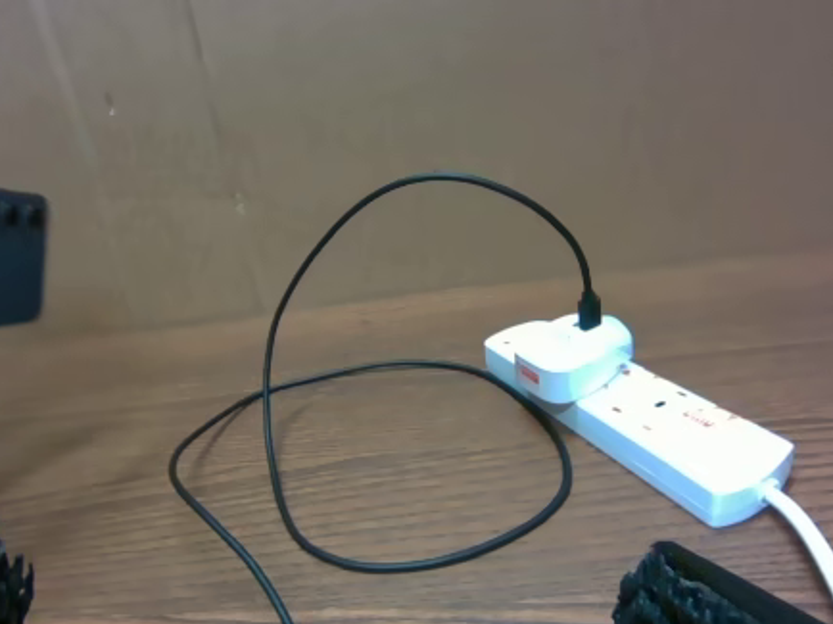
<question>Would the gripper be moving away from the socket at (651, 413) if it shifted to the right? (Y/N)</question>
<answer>N</answer>
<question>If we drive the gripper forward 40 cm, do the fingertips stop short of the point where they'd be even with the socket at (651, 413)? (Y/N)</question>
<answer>N</answer>
